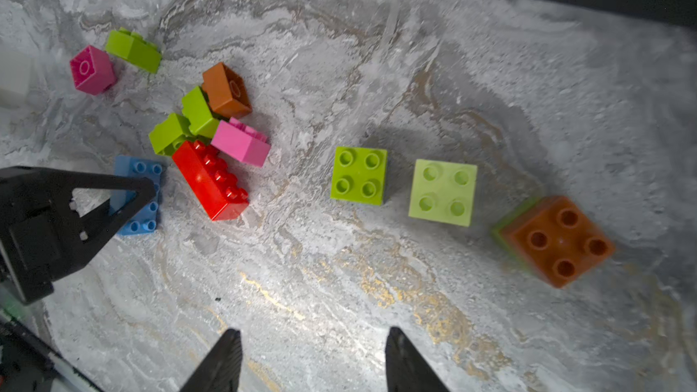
> What distance is the long red brick seen at (210,179) from the camera at (centimetres)? Round it.
21
> How far are the pincers' tips from the magenta brick seen at (93,67) (centimetres)? Round it.
32
> Is the long red brick seen at (210,179) leftwards compared to the claw? (yes/no)
yes
